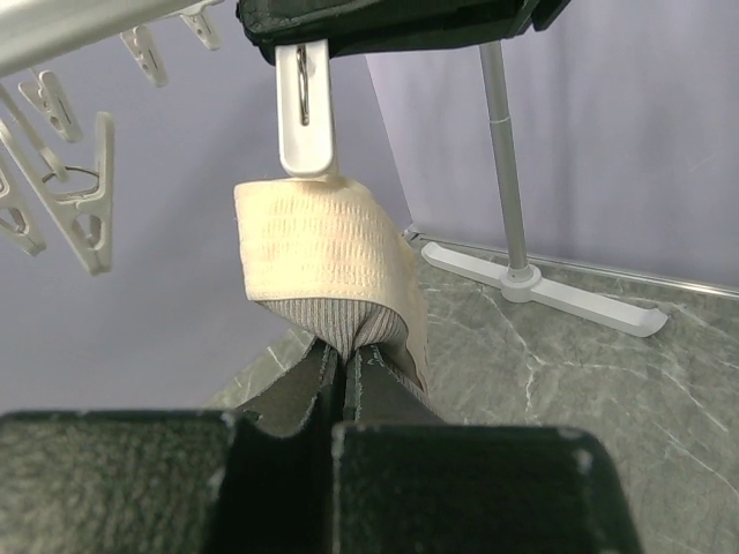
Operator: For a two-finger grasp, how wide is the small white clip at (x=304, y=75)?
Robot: About 1.5 centimetres
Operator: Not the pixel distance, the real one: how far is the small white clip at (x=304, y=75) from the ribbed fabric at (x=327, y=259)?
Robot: About 5.2 centimetres
